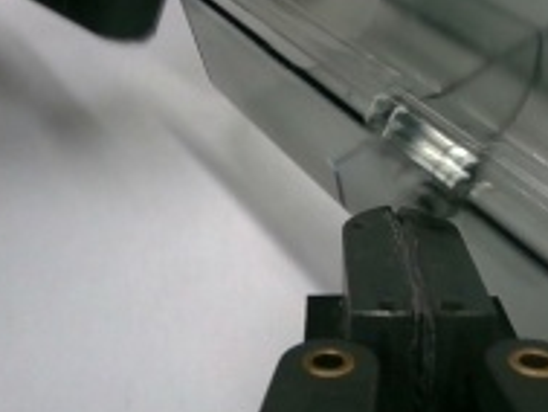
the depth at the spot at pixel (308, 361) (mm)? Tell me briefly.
69 mm.
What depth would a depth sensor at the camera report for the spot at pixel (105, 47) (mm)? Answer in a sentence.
It's 222 mm away.
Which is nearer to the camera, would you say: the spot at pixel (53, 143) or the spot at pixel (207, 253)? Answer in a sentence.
The spot at pixel (207, 253) is the nearer one.
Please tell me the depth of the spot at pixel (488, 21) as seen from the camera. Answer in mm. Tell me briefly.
Roughly 188 mm.
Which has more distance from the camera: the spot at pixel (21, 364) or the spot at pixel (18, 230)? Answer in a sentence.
The spot at pixel (18, 230) is more distant.
